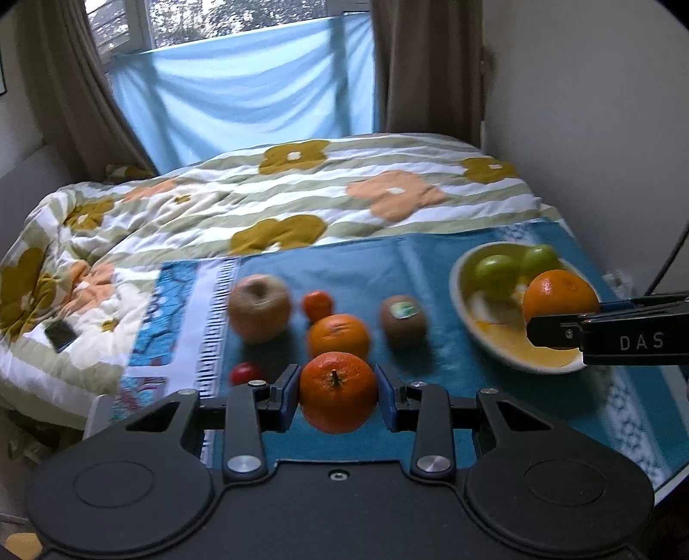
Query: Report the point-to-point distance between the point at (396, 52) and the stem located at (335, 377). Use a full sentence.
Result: Measured in 3D, the distance from the point at (396, 52) to the stem located at (335, 377) is 58.3 in.
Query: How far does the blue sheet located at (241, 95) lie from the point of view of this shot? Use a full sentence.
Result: The blue sheet located at (241, 95) appears at a camera distance of 50.4 in.
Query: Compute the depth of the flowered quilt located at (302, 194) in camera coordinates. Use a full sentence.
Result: The picture puts the flowered quilt located at (302, 194) at a depth of 36.5 in.
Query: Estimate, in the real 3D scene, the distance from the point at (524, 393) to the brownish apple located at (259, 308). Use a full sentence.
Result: From the point at (524, 393) to the brownish apple located at (259, 308) it is 10.8 in.
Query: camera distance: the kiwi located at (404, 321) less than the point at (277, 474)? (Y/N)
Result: N
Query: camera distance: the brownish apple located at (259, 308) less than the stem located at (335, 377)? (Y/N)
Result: N
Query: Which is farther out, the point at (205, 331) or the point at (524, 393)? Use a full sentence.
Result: Between the point at (205, 331) and the point at (524, 393), the greater distance from the camera belongs to the point at (205, 331).
